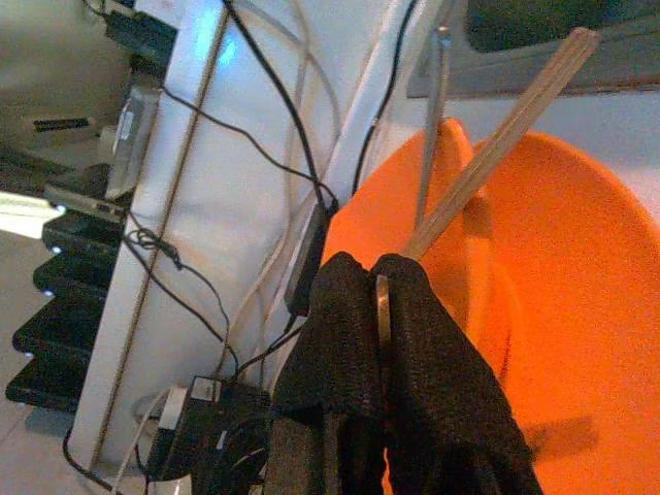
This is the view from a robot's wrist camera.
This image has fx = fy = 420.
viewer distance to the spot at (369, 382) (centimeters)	6.3
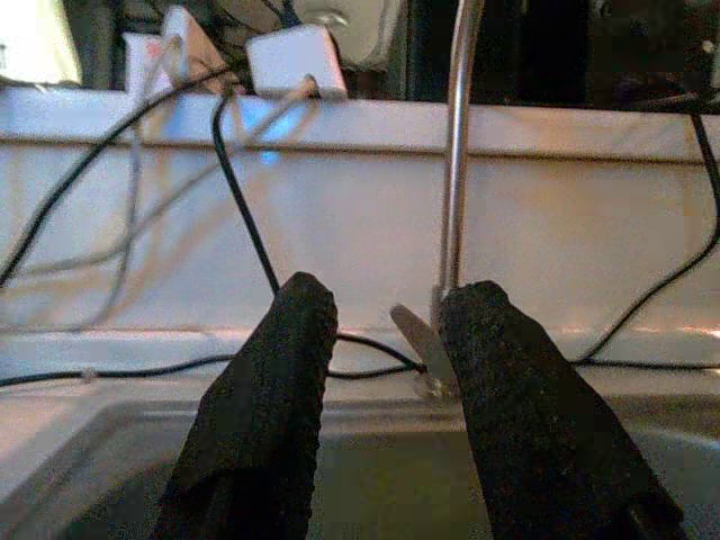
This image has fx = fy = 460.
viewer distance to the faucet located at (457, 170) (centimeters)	34.0
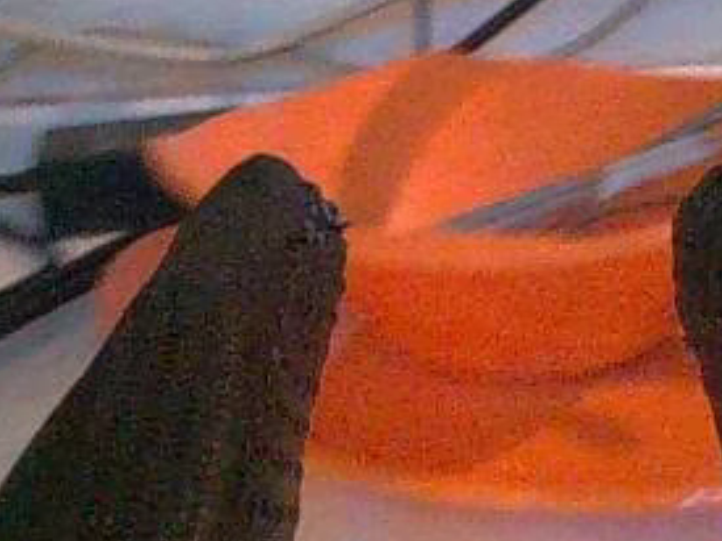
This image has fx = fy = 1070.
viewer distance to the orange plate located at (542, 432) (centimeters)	25.9
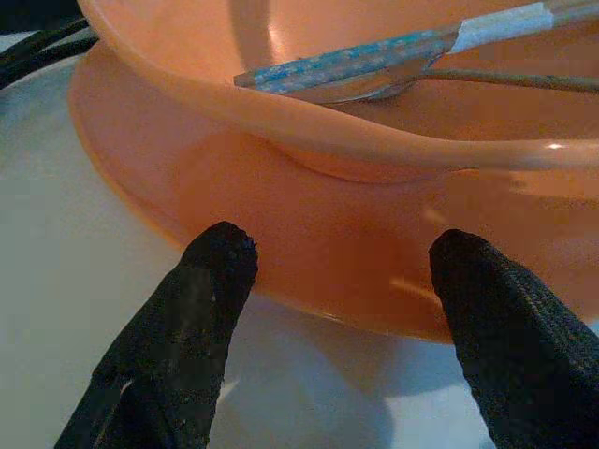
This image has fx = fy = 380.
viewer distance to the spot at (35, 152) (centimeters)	14.8
